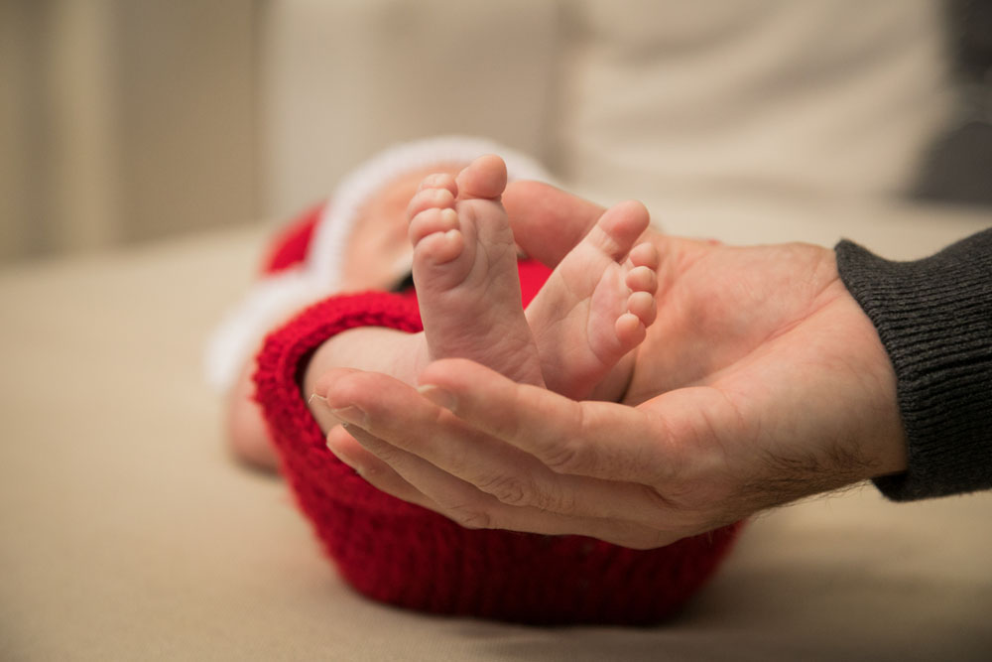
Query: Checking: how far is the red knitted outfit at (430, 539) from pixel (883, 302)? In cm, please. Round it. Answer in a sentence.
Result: Between the red knitted outfit at (430, 539) and pixel (883, 302), the distance is 18 centimeters.
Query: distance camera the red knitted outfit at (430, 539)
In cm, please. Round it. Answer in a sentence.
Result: Along the camera's viewing axis, the red knitted outfit at (430, 539) is 46 centimeters out.
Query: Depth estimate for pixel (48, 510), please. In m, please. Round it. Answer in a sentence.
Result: The camera sees pixel (48, 510) at a depth of 0.54 meters.
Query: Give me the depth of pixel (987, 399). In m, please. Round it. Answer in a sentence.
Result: From the viewpoint of this photo, pixel (987, 399) is 0.39 meters away.
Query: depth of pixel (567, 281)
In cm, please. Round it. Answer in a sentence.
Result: The depth of pixel (567, 281) is 41 centimeters.
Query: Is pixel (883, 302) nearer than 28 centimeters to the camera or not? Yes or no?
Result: No
